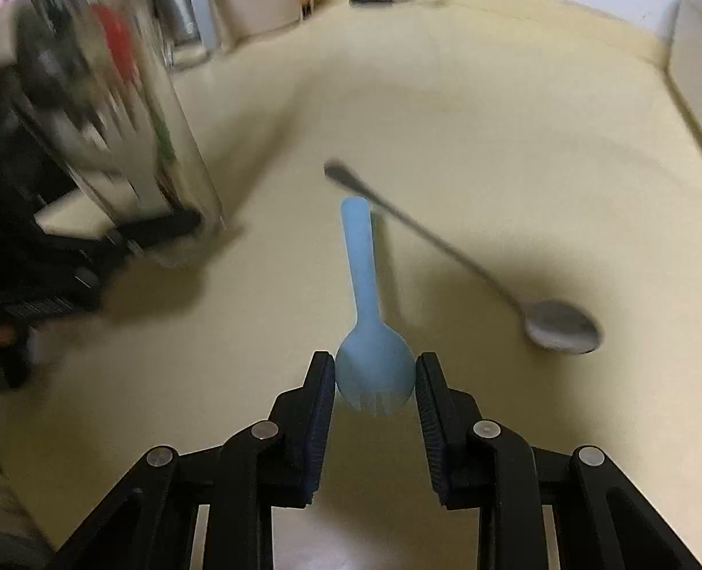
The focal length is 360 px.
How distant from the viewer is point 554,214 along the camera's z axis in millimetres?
198

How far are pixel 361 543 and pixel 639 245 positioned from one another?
0.791ft

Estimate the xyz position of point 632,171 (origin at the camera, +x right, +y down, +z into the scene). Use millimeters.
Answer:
(224, -89, 206)

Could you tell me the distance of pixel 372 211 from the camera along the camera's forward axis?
21.7cm

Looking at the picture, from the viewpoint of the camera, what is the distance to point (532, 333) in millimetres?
161

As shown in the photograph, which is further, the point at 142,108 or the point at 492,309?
the point at 492,309

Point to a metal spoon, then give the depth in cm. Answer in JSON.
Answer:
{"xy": [492, 279], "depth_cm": 18.3}

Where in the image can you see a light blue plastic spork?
(365, 285)

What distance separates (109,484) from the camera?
0.155 meters

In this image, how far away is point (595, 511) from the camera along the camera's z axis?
47 millimetres

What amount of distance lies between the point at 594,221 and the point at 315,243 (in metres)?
0.184

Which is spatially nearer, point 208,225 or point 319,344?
point 319,344

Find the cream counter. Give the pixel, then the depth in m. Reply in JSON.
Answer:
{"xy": [492, 113], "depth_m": 0.252}

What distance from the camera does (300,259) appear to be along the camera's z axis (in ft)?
0.684

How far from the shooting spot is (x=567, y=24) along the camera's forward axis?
1.042ft

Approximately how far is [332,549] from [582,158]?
0.301 m

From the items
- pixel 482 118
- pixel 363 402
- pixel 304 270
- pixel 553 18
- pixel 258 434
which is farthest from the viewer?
pixel 553 18

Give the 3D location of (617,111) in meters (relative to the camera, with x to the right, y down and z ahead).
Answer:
(0.257, -0.168, 0.242)

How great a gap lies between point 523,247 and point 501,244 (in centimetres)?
1.4

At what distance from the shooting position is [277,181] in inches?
9.58
